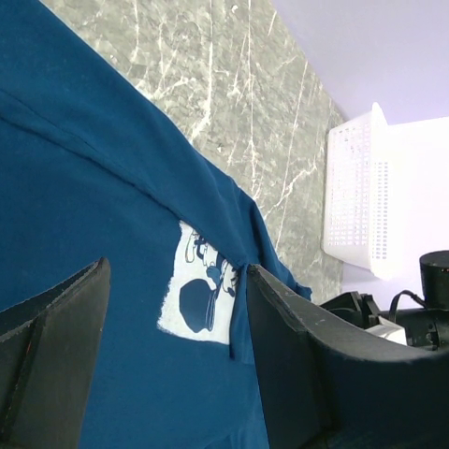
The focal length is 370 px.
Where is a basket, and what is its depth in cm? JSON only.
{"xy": [359, 175], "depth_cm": 73.5}
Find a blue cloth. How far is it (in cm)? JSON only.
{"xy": [37, 168], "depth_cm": 25.7}
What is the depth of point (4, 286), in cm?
23.6
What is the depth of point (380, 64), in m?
0.718
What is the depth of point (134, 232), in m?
0.330
